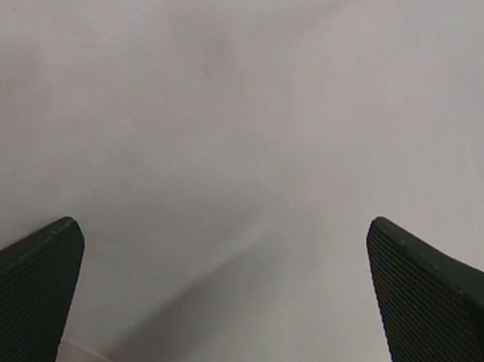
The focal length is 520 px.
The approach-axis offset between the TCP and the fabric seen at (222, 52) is 6.2 cm.
